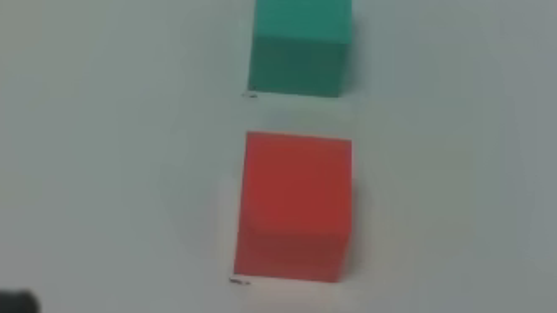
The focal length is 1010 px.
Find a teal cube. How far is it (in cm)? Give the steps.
Location: (300, 46)
Endpoints: (255, 26), (350, 35)
Apparent span = sqrt((350 - 255)^2 + (35 - 26)^2) = 95 px
True span: about 3.9 cm
Depth = focal length * true span / apparent span = 1010 * 3.9 / 95 = 41.5 cm
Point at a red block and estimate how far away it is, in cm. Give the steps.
Location: (297, 175)
Endpoints: (290, 278), (302, 136)
Apparent span = sqrt((302 - 290)^2 + (278 - 136)^2) = 143 px
True span: about 5.4 cm
Depth = focal length * true span / apparent span = 1010 * 5.4 / 143 = 38.1 cm
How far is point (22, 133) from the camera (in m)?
0.42
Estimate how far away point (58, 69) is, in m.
0.44
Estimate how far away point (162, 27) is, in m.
0.46
